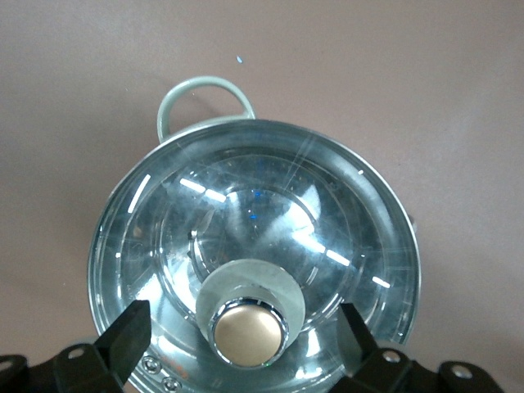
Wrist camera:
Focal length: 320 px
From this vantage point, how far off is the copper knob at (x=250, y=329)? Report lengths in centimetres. 18.0
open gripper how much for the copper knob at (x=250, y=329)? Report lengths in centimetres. 3.9
